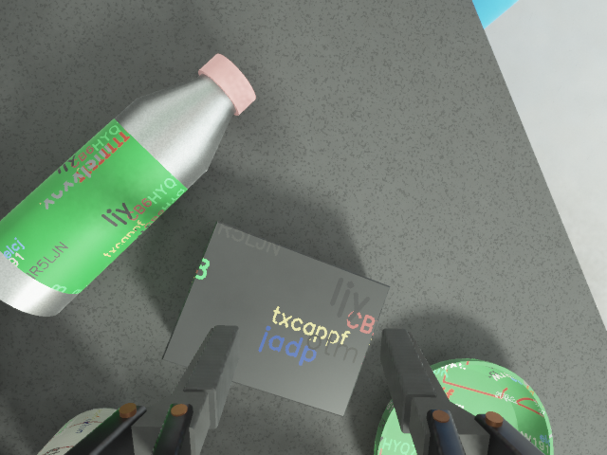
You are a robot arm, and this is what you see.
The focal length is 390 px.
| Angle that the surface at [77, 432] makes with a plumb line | 0° |
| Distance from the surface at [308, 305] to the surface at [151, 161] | 10.5 cm |
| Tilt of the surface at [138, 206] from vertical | 43° |
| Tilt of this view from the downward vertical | 10° |
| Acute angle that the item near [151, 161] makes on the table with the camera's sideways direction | 46° |
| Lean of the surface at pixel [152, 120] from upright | 79° |
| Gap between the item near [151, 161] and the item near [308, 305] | 2.3 cm |
